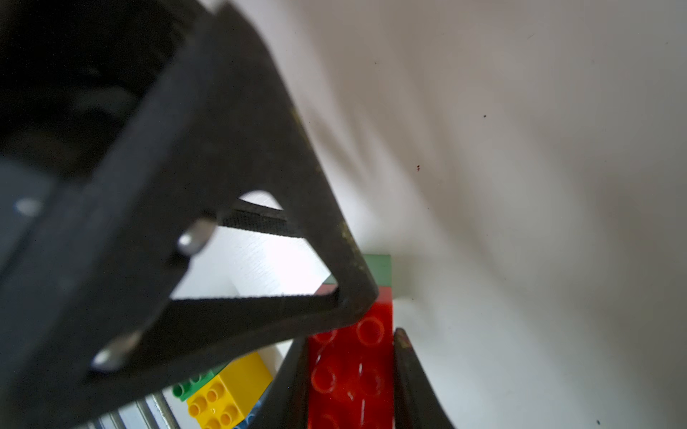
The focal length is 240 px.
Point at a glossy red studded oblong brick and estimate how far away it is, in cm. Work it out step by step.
Pixel: (351, 353)
Edge pixels: (309, 358), (393, 358)
Apparent size = 393 - 309 = 84 px
Actual size ~ 3.0 cm
Distance = focal length * actual size / apparent size = 240 * 3.0 / 84 = 8.6 cm
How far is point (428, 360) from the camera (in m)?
0.173
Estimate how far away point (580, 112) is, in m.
0.160
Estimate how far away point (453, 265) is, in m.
0.170
